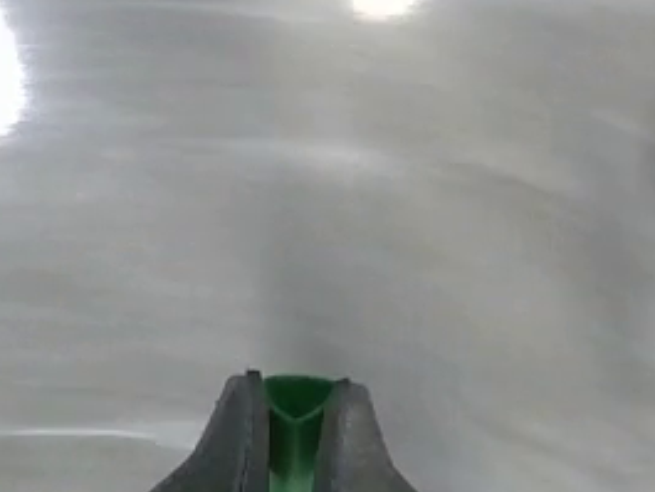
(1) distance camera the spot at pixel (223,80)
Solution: about 0.199 metres
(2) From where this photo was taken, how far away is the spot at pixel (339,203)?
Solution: about 0.208 metres
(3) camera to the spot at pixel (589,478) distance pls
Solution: about 0.234 metres
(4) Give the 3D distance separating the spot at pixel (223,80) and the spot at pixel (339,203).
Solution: about 0.035 metres
